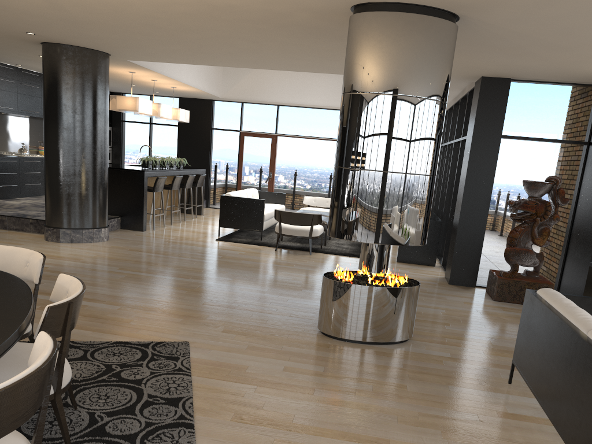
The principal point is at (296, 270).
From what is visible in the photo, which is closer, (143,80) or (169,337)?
(169,337)

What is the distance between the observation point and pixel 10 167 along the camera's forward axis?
32.7 ft

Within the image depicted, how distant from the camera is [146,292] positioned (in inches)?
213

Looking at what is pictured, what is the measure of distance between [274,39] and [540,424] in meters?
4.46

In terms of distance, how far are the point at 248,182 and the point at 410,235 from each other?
9337mm

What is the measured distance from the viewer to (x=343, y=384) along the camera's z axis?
363cm

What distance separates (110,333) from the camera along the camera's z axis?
4175 mm

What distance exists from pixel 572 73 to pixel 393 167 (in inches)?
127

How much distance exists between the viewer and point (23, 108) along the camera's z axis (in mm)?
10101

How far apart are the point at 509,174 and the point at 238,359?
476 centimetres

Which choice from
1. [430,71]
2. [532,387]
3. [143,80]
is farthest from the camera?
[143,80]

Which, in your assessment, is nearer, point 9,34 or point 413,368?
point 413,368

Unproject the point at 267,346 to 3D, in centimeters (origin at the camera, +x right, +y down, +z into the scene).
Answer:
(-23, 62, 420)

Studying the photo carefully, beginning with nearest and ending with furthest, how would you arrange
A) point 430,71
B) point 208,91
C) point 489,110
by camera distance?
point 430,71 < point 489,110 < point 208,91

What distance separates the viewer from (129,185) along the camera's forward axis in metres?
8.90

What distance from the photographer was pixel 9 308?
228 cm

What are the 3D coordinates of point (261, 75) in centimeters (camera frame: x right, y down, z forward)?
(-82, -461, 1203)

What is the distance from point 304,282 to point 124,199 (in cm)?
424

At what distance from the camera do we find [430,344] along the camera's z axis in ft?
15.1

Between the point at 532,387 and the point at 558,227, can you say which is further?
the point at 558,227

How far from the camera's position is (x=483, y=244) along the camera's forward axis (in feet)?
22.8

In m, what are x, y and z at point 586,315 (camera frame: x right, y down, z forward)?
(1.69, 0.26, 2.96)

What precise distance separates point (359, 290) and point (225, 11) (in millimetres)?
2739
